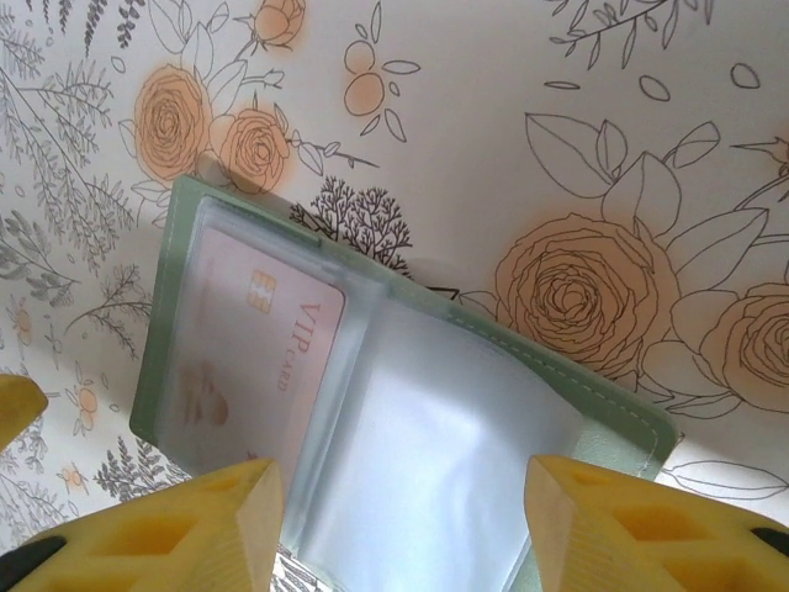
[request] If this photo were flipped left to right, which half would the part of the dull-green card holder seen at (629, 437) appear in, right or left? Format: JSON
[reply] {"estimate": "left"}
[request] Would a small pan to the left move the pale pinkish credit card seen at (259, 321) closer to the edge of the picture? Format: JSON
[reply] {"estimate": "no"}
